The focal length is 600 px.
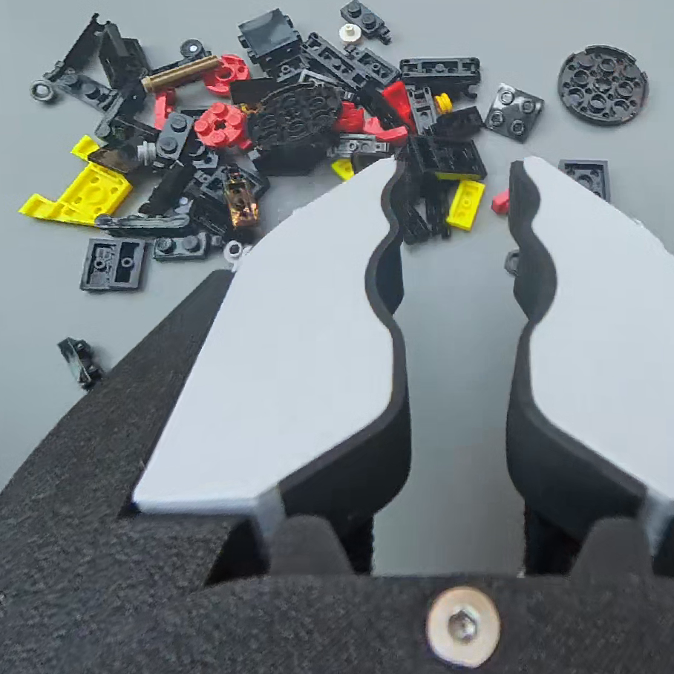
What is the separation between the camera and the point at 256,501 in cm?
7.0

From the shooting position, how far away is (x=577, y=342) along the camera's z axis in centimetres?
7.8

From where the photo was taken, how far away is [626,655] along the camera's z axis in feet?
0.165

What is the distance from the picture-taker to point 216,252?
200 millimetres

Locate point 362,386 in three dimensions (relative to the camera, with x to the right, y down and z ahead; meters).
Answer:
(0.004, 0.005, 0.078)

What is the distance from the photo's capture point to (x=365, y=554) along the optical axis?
0.572 ft

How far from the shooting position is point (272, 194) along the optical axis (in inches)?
7.91

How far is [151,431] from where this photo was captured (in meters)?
0.078

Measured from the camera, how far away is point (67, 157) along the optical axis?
8.48 inches

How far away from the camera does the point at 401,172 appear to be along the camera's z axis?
0.116 metres
